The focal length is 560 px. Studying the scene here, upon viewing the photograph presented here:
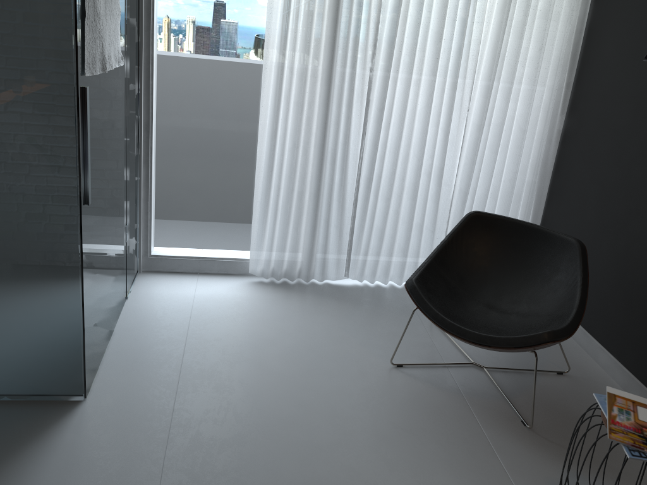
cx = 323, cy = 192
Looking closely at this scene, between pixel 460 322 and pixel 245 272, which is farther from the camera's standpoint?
pixel 245 272

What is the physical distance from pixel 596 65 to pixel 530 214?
0.96 m

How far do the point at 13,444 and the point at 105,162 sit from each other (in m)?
1.12

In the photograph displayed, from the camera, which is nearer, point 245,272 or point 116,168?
point 116,168

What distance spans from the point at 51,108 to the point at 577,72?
2837 mm

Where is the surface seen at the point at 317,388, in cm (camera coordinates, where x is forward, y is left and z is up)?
(252, 3, -88)

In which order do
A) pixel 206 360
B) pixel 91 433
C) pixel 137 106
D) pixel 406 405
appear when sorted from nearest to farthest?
pixel 91 433 < pixel 406 405 < pixel 206 360 < pixel 137 106

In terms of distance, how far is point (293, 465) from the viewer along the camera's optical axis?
2.07 meters

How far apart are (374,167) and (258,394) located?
1.51m

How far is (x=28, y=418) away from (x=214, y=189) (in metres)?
1.59

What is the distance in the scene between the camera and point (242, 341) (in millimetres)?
2809

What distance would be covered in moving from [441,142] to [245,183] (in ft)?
3.96

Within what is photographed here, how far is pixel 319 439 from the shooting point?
2211mm

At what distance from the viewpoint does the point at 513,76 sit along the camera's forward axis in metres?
3.23

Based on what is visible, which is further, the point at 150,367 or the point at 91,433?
the point at 150,367

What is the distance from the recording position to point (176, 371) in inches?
99.5

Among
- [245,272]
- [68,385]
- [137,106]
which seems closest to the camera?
[68,385]

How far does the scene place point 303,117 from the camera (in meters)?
3.21

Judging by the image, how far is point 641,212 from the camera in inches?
107

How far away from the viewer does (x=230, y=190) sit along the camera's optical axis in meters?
3.40

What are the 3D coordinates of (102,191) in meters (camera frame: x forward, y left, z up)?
(2.36, 0.94, 0.00)

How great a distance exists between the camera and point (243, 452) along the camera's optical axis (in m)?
2.11

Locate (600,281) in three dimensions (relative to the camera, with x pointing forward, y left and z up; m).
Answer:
(2.99, -1.48, -0.48)
